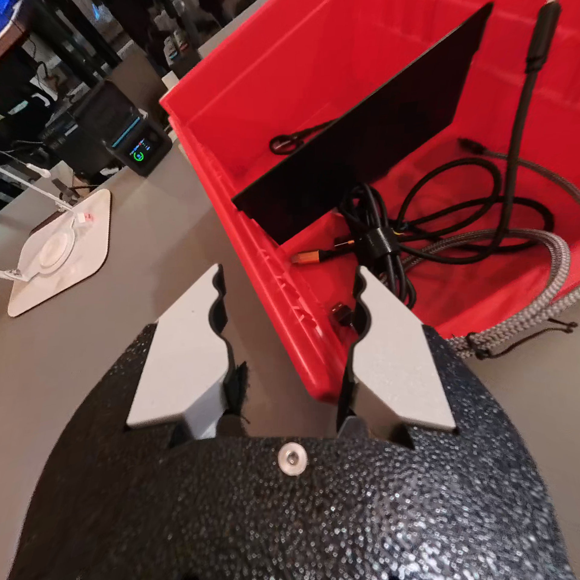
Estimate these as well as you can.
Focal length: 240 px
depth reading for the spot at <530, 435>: 14.1 centimeters.
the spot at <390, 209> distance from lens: 21.3 centimeters.
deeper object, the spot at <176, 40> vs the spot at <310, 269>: The spot at <176, 40>.
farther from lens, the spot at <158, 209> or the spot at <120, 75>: The spot at <120, 75>.
